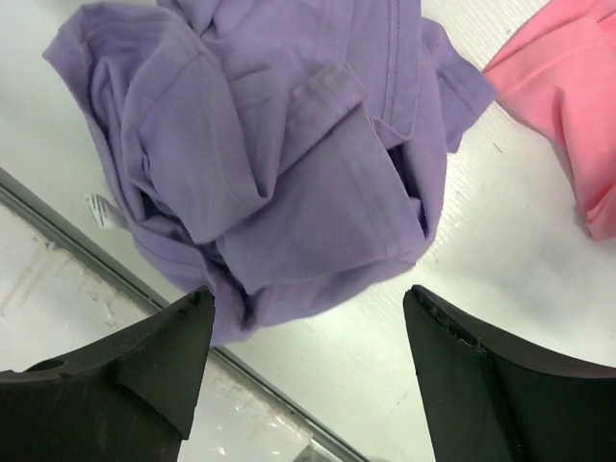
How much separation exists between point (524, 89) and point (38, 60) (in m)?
0.35

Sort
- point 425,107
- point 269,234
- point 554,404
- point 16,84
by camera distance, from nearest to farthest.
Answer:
point 554,404, point 269,234, point 425,107, point 16,84

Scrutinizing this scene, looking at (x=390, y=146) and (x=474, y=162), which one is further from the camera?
(x=474, y=162)

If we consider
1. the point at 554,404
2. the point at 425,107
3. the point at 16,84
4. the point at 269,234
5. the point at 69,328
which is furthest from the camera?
the point at 69,328

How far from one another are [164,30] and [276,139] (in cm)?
9.9

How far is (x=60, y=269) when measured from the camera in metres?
0.31

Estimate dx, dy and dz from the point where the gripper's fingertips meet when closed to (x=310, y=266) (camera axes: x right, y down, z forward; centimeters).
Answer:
(0.1, -0.5, 6.7)

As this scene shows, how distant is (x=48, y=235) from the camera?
0.30 metres

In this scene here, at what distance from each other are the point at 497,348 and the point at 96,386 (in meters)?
0.08

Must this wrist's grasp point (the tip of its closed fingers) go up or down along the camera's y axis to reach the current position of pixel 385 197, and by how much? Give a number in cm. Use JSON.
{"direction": "up", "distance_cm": 4.3}

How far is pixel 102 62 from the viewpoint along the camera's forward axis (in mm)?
246

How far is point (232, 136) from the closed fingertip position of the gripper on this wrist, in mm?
101

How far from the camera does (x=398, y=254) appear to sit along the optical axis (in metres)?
0.22

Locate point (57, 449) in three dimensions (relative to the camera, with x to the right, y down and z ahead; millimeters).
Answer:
(-41, 35, 60)

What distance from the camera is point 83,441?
2.52 inches

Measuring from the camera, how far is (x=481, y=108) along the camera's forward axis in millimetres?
261

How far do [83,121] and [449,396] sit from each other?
0.31 m

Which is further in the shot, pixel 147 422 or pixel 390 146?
pixel 390 146

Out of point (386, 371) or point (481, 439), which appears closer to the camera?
point (481, 439)

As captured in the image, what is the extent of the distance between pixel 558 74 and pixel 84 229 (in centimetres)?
37.3

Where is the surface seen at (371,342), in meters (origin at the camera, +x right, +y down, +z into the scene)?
(0.050, 0.093, 0.326)

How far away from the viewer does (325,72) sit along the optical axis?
218 mm

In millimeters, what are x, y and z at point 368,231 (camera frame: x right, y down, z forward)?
(31, -1, 213)

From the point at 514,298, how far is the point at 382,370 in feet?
0.42

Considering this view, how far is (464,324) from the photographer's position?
0.10m

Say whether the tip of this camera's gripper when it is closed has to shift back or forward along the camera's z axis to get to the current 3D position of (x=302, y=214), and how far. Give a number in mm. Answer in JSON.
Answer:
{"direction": "forward", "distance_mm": 61}

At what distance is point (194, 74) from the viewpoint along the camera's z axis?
0.689ft
